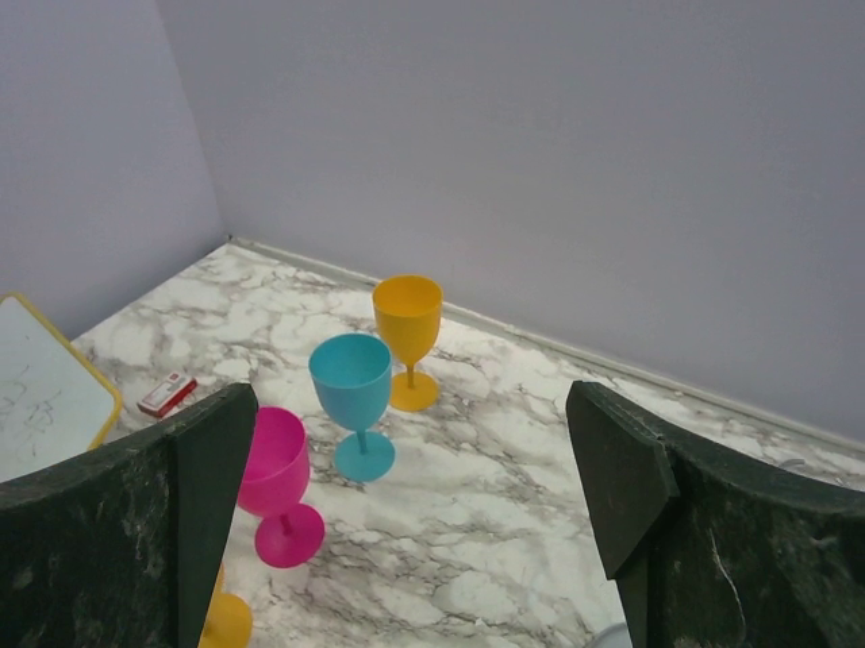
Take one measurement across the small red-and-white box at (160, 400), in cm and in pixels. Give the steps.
Physical span ≈ 6.9 cm
Edges: (146, 413), (188, 377)
Span in the image = √((188 − 146)² + (413 − 377)²) = 55 px
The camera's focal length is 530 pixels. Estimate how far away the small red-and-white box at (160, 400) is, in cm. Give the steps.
Depth = focal length × physical span ÷ span in the image = 530 × 6.9 ÷ 55 = 66.5 cm
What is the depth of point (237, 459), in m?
0.14
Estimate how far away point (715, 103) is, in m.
0.55
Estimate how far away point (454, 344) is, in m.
0.81
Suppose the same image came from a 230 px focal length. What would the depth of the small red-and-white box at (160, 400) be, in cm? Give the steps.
Depth = focal length × physical span ÷ span in the image = 230 × 6.9 ÷ 55 = 28.9 cm
